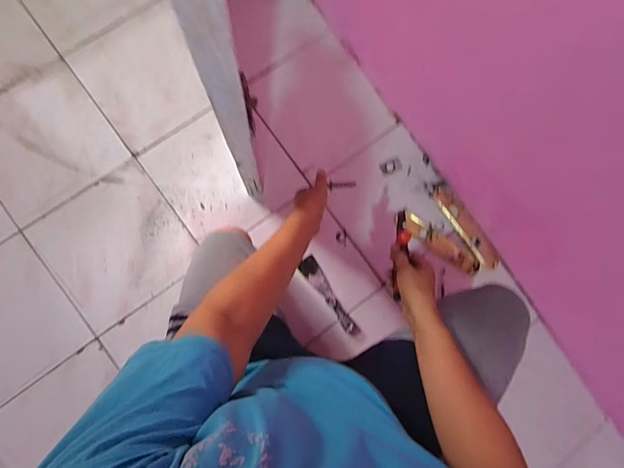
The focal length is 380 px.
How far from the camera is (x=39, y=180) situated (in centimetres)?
86.1

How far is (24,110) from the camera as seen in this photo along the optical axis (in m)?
0.89

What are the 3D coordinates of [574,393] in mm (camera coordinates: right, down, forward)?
(631, 385, 905)

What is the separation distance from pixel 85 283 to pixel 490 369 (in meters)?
0.85

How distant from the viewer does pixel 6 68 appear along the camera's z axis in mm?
897

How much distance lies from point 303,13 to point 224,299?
32.44 inches

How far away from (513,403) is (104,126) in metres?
1.23

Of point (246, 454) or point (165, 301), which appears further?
point (165, 301)

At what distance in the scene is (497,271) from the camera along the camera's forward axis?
0.95 meters

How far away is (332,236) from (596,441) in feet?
2.64

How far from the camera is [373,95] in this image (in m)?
0.93

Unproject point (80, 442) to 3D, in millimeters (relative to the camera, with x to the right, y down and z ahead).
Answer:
(-165, 149, 269)

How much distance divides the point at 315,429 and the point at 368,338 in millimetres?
565

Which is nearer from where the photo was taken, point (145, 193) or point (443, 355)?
point (443, 355)

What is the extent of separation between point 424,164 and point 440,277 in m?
0.28

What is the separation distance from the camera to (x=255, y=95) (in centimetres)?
92.9

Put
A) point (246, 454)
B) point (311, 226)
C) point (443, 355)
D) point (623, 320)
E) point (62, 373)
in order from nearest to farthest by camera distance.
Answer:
point (246, 454)
point (443, 355)
point (311, 226)
point (623, 320)
point (62, 373)

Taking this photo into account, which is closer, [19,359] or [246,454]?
[246,454]

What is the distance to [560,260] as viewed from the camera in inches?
32.19

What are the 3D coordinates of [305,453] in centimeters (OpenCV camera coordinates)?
(-0.5, 17.4, 29.7)

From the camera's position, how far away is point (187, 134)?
0.91 m

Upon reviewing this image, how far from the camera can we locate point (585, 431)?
902 millimetres

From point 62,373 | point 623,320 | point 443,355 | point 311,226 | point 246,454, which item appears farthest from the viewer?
point 62,373
